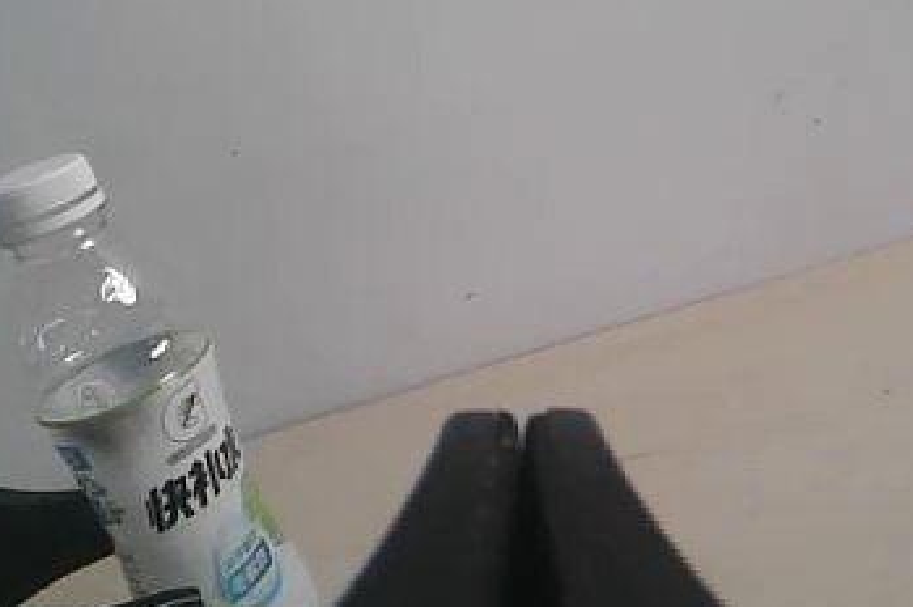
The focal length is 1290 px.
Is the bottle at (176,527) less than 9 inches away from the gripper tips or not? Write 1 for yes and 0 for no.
0
